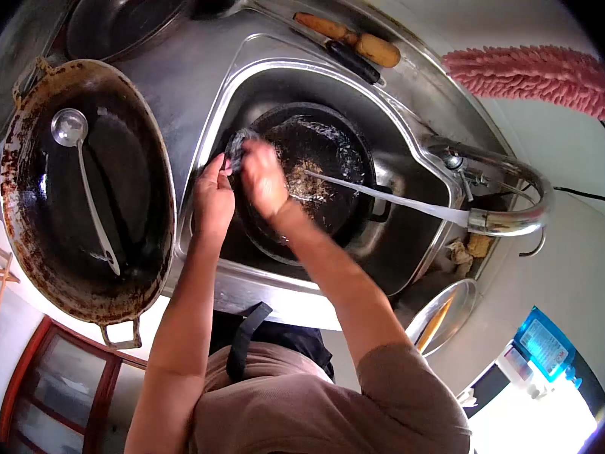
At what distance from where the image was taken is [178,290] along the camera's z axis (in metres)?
0.279

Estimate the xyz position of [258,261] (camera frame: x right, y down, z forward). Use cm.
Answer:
(-12.9, 10.2, 67.5)

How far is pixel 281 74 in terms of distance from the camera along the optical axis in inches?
17.41

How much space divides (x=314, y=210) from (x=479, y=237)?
45.4 cm

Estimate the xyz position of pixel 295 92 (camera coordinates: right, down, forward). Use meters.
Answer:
(-0.013, -0.301, 0.458)

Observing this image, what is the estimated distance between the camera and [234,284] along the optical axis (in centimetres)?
40.9

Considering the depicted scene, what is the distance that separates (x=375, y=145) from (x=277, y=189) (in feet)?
1.075

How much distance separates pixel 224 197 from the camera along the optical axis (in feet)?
1.043

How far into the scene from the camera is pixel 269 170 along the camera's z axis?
0.386m

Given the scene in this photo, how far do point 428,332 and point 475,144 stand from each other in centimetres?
48.4

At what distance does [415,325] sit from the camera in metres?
0.486

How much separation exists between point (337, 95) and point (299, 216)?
11.74 inches

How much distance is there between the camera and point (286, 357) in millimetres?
414

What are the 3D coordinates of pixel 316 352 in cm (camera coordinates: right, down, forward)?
(3.6, 29.2, 48.7)

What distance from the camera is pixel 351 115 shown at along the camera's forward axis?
0.494 metres

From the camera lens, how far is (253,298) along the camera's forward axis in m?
0.425

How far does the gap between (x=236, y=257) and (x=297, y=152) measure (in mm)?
349
